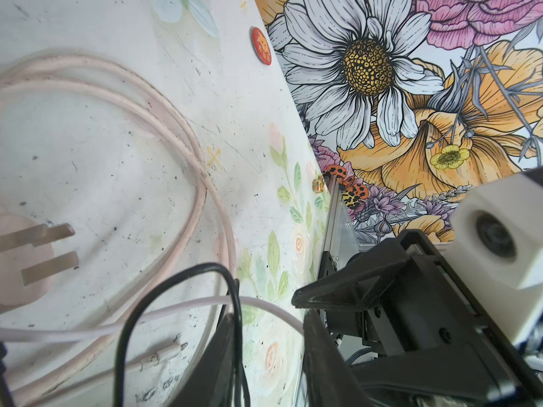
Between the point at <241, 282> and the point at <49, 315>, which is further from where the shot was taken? point at <241, 282>
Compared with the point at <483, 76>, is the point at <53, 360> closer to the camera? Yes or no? Yes
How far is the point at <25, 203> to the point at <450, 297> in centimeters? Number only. 23.1
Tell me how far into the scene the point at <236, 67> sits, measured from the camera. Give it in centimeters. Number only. 28.0
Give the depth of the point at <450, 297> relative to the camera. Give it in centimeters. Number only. 13.1
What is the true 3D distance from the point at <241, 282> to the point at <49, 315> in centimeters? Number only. 15.3
